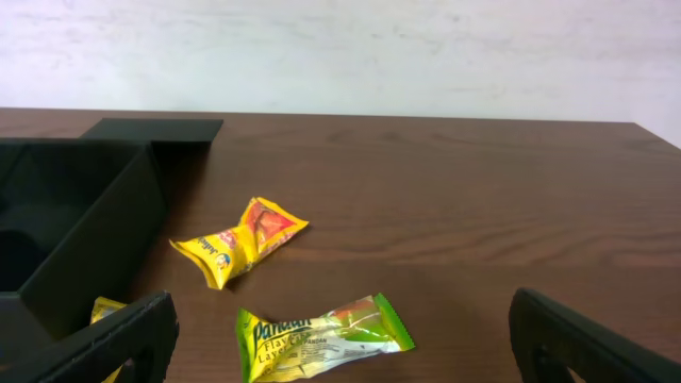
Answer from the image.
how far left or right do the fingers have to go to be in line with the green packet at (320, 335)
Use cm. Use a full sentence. Relative to the jaws, the side-to-side position of the green packet at (320, 335) is 1.2 cm left.
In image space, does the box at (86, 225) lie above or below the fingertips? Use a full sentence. The box at (86, 225) appears above the fingertips in the 2D image.
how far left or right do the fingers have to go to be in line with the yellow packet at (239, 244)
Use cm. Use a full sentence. Relative to the jaws, the side-to-side position of the yellow packet at (239, 244) is 8.6 cm left.
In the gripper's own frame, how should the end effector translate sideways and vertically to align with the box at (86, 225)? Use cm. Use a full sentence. To line the gripper up with the box at (86, 225) in its own frame, it should move 18.2 cm left and 5.5 cm down.
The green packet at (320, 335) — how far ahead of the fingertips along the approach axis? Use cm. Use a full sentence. Projected onto the approach axis, the distance from the fingertips to the green packet at (320, 335) comes to 10.8 cm.
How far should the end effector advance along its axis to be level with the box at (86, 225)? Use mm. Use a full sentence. Projected onto the approach axis, the distance from the fingertips to the box at (86, 225) comes to 141 mm.
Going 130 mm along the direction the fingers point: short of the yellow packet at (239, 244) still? Yes.
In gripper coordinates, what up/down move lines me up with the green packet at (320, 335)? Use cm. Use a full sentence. For the arm to point straight at the green packet at (320, 335), its up/down shift in the gripper's frame is 12.5 cm down.
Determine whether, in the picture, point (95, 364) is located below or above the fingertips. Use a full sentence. Point (95, 364) appears below the fingertips in the picture.
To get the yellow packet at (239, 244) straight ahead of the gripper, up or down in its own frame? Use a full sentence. For pointing at the yellow packet at (239, 244), the required vertical shift in gripper coordinates is down.
